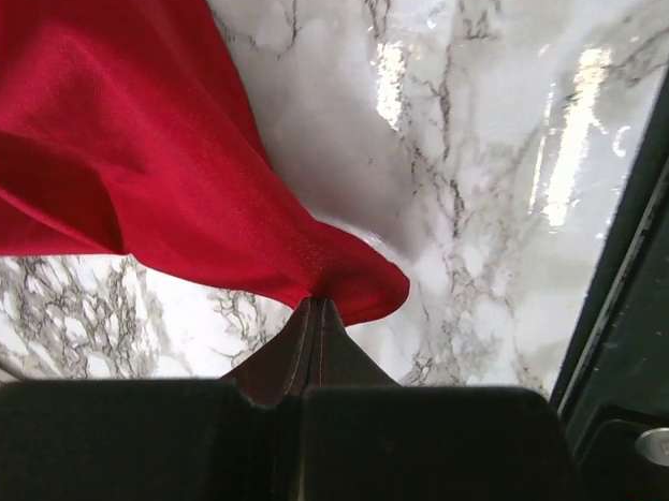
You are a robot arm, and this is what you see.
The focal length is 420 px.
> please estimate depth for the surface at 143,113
Maybe 0.195 meters.
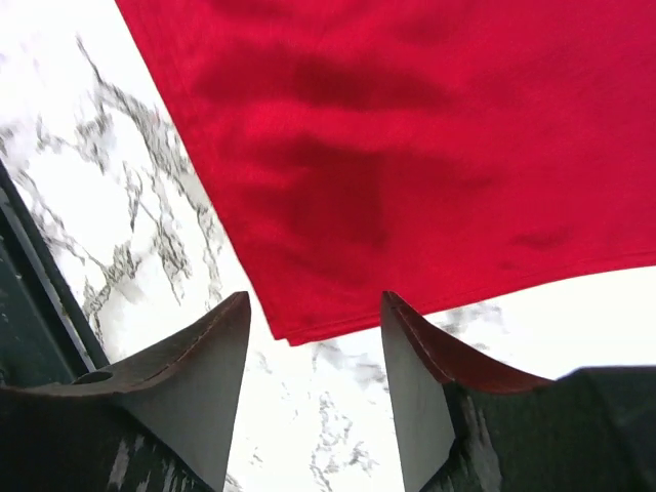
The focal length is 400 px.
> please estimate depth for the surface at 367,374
Maybe 0.219 meters.
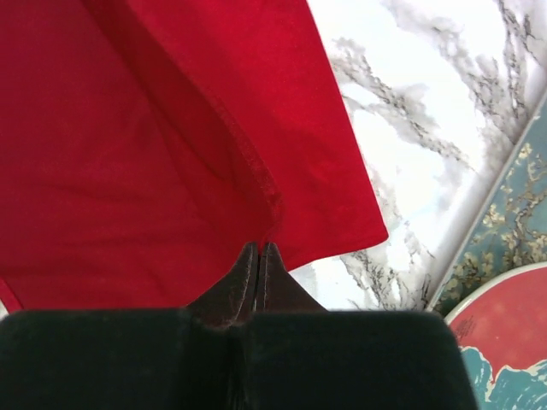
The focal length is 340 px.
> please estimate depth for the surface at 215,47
Maybe 0.213 meters.
